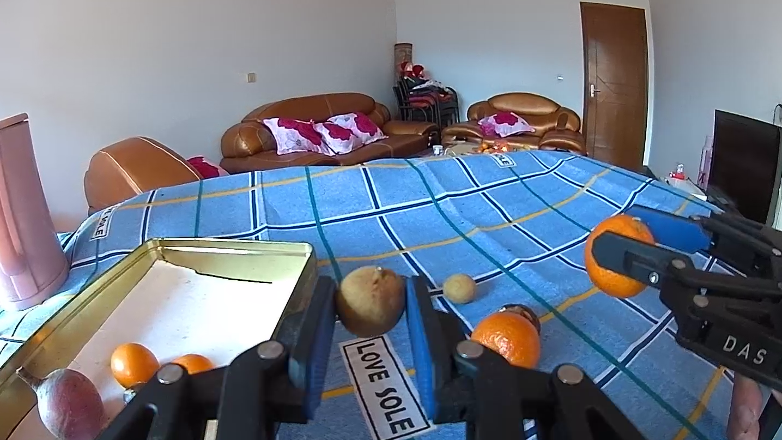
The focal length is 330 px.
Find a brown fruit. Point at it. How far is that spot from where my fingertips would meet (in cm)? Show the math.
Where the fingertips would meet: at (369, 289), depth ≈ 13.1 cm
Brown fruit: at (369, 293), depth ≈ 10.8 cm
Forward = object depth - fingertip depth = 10.8 - 13.1 = -2.3 cm
Right of the fingertips ≈ 0.0 cm
Down from the fingertips ≈ -0.5 cm
Distance = sqrt(forward^2 + right^2 + down^2) = sqrt((-2.3)^2 + 0.0^2 + (-0.5)^2) = 2.4 cm
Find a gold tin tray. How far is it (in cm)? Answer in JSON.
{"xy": [236, 266], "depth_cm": 30.2}
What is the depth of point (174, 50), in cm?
205.6
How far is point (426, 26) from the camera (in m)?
4.094
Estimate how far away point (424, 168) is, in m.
0.480
